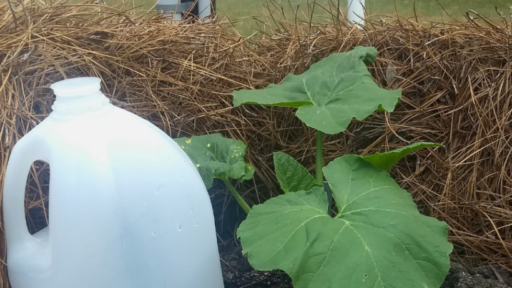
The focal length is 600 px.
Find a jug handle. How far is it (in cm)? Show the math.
Pixel: (19, 185)
Opposite edges: (10, 247), (34, 128)
Size in pixels = sqrt((34 - 10)^2 + (247 - 128)^2) = 121 px
Real size: about 10.2 cm
Distance from the camera = focal length * real size / size in pixels = 600 * 10.2 / 121 = 50.6 cm
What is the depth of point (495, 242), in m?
0.684
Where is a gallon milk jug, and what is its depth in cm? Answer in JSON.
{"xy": [113, 247], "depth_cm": 48.1}
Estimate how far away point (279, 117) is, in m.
0.753
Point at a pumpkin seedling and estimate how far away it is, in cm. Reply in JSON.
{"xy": [367, 202], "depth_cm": 51.8}
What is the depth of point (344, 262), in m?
0.463
